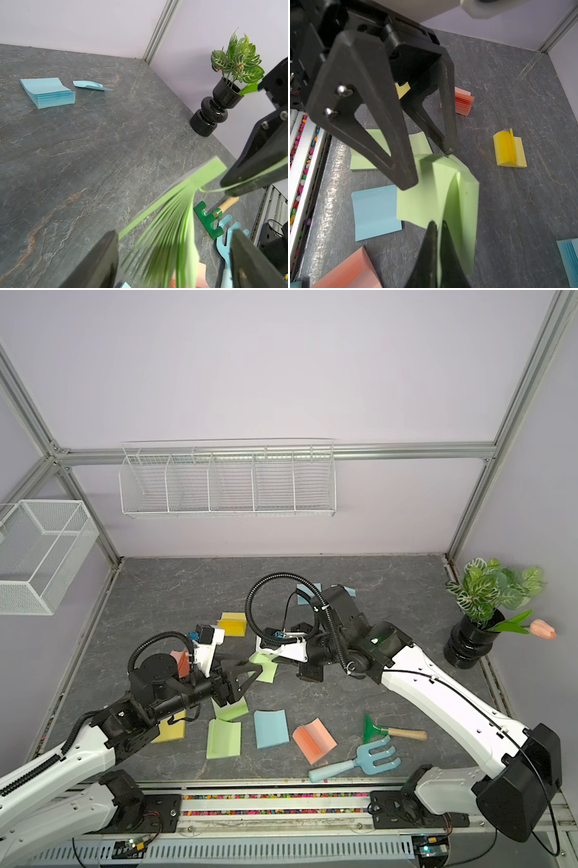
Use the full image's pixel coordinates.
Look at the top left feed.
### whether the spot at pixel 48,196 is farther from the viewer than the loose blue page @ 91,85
No.

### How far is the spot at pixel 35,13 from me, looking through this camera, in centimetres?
Roughly 48.3 centimetres from the viewpoint.

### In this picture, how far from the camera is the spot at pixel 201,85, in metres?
It's about 0.688 metres away.

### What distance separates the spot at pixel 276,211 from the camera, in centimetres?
It's about 52.9 centimetres away.

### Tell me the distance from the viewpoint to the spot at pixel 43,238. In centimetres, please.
Close to 26.8 centimetres.

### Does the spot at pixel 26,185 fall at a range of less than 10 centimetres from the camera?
No.

